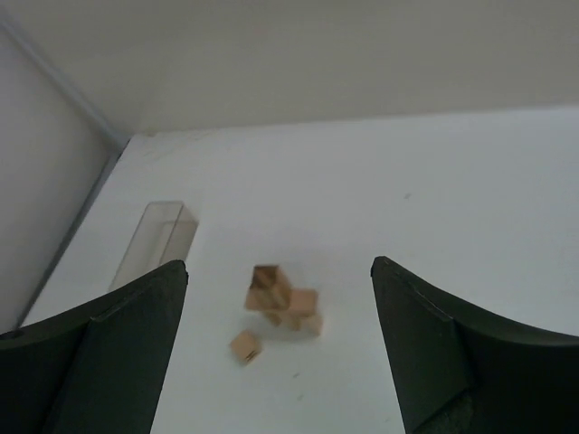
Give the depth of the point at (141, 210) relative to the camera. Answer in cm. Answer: 74.0 centimeters.
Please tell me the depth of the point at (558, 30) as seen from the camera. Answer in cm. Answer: 49.8 centimeters.
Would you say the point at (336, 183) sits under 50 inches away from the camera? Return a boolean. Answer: True
